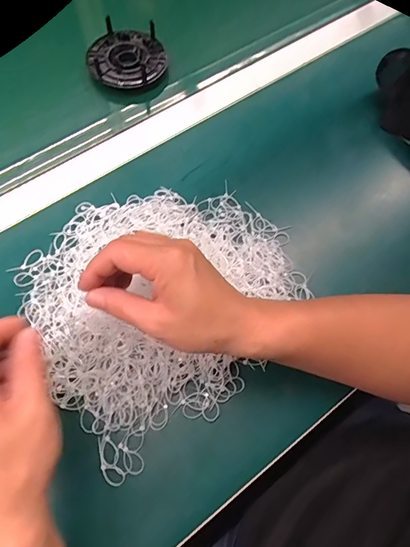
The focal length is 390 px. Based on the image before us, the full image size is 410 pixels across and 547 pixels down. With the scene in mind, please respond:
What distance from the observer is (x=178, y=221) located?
410 mm

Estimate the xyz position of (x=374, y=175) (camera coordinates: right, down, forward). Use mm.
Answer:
(213, -124, 489)

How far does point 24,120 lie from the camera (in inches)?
19.25

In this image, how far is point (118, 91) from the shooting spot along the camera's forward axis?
0.486m

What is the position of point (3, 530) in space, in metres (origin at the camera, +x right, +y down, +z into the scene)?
(-0.115, 0.147, 0.222)

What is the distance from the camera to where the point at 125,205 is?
1.379 ft

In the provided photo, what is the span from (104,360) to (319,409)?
0.660 ft

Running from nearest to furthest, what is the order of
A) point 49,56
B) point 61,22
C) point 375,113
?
point 375,113 → point 49,56 → point 61,22

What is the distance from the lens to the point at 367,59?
1.438ft

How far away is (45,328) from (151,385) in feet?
0.373

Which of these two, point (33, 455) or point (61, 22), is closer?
point (33, 455)

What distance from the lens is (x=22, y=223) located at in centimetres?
42.9

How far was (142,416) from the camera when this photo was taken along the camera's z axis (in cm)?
35.0

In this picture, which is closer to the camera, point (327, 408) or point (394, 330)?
point (394, 330)

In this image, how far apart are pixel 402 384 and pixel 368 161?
0.946 ft

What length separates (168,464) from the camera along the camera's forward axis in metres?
0.341

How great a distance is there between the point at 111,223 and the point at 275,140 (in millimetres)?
252

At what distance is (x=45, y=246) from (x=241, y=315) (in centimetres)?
23.4

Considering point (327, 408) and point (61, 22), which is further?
point (61, 22)

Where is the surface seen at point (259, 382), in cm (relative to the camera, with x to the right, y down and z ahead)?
(5.1, 10.2, 36.3)

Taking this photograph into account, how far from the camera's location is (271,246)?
40.6 centimetres

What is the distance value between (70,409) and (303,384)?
21.2 centimetres

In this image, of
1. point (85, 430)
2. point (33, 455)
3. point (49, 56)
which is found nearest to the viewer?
point (33, 455)
